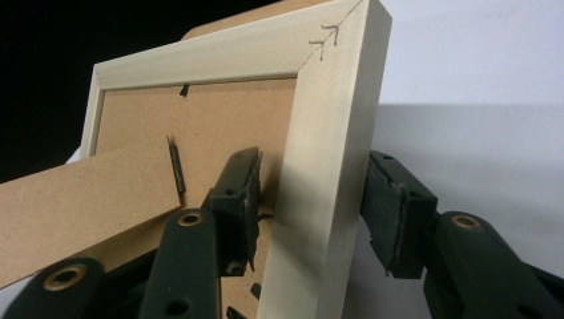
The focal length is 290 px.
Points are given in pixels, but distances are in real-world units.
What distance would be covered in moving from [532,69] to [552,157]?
0.058m

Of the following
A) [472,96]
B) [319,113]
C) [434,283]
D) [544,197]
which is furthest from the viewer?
[472,96]

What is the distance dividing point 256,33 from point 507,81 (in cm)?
14.9

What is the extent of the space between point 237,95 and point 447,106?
5.04 inches

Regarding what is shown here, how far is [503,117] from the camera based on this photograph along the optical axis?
153 millimetres

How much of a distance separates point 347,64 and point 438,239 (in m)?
0.050

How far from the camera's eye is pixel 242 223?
0.240ft

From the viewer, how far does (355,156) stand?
8.5cm

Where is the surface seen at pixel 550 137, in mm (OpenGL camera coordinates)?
(128, 10, -137)

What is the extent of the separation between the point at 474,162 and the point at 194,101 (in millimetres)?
153

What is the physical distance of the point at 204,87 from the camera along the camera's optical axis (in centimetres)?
15.7

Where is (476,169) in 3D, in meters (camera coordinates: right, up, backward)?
(0.099, -0.005, -0.146)

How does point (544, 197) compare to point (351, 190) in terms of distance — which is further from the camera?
point (544, 197)

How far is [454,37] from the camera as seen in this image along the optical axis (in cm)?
20.1

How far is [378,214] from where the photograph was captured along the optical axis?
0.267 ft

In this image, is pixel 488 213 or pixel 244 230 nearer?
pixel 244 230

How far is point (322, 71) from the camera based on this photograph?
8.6 centimetres

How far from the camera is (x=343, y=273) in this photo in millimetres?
91

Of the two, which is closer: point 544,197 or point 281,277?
point 281,277

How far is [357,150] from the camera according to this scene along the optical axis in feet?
0.277

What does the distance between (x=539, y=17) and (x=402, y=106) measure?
9.4 centimetres

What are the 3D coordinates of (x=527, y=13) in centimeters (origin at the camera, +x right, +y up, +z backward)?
(15.5, 9.2, -18.1)

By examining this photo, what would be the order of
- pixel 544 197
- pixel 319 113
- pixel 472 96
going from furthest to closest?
pixel 472 96 → pixel 544 197 → pixel 319 113
